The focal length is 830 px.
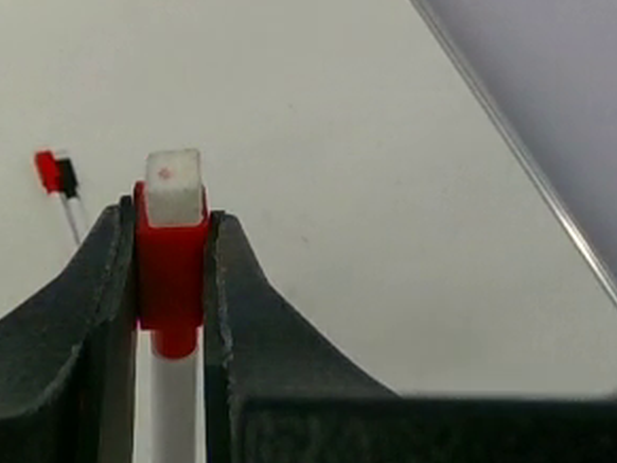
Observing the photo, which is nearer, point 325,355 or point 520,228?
point 325,355

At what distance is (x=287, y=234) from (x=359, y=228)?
0.230ft

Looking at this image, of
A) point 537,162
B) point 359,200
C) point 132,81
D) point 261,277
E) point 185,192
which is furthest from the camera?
point 537,162

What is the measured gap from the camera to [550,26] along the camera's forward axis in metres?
0.842

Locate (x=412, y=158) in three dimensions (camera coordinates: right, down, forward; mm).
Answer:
(95, -69, 785)

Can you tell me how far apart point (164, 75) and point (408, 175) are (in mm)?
240

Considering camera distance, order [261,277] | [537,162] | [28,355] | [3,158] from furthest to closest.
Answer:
[537,162] > [3,158] > [261,277] > [28,355]

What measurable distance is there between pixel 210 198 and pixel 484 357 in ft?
0.854

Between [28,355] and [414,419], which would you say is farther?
[28,355]

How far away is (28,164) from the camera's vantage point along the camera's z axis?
612 millimetres

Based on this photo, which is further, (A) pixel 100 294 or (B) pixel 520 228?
(B) pixel 520 228

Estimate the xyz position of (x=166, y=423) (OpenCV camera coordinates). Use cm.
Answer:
(-3.0, 3.9, 17.5)

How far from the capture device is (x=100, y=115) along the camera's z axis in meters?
0.659

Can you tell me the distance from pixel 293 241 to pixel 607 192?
349mm

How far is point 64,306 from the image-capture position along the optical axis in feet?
0.317

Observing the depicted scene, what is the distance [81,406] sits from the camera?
7.7cm

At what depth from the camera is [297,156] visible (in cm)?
72.8

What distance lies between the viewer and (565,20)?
32.56 inches

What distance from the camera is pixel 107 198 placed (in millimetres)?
629

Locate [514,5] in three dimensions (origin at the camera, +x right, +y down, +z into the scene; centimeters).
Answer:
(21.2, -23.5, 86.6)

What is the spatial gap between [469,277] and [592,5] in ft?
0.945

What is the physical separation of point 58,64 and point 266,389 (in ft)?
2.094

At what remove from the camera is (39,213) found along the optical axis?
0.598 meters
